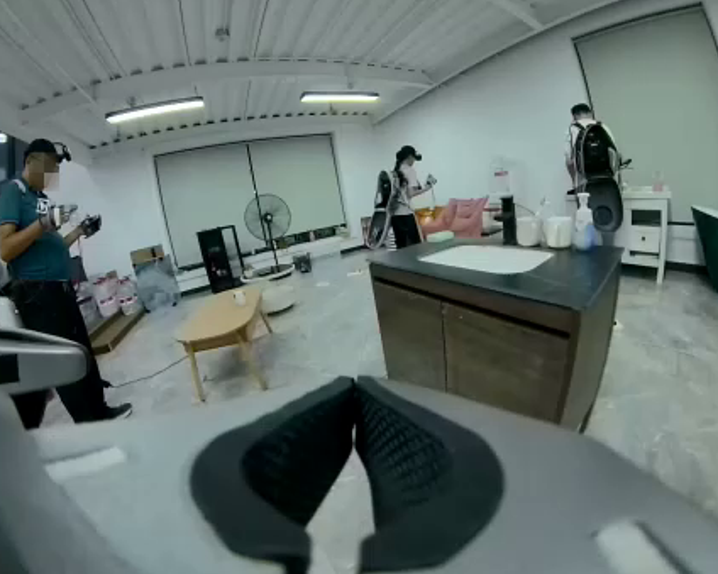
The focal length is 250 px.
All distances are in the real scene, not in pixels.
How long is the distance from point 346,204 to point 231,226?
93.04 inches

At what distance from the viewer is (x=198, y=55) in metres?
1.733

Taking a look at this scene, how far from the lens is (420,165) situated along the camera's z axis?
4.252 meters

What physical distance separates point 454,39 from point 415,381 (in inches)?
149.80

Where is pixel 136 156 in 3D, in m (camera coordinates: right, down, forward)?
(-3.889, -2.133, 3.203)

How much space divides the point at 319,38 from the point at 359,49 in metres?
0.618

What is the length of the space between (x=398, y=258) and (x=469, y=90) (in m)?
3.644

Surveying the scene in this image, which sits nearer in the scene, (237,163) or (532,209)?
(532,209)

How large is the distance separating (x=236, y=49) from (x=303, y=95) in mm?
1040

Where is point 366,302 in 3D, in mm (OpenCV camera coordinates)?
(78, 158, 2624)

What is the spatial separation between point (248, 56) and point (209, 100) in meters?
1.198

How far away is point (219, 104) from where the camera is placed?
2.970 m

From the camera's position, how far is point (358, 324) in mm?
2208

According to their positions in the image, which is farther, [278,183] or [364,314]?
[278,183]

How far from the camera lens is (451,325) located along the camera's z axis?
735 millimetres

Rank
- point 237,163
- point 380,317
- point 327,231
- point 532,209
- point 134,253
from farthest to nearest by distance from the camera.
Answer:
point 327,231
point 237,163
point 134,253
point 532,209
point 380,317

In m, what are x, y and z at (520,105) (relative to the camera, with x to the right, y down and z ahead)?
(2.087, -2.232, 2.430)

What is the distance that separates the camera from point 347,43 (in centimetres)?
214.2

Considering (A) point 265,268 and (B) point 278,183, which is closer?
(A) point 265,268

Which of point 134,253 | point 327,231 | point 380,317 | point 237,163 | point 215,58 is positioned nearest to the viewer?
point 380,317

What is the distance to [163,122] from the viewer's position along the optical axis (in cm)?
295.1

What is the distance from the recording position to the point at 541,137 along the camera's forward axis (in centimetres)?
239.7

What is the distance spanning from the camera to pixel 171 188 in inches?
146.04
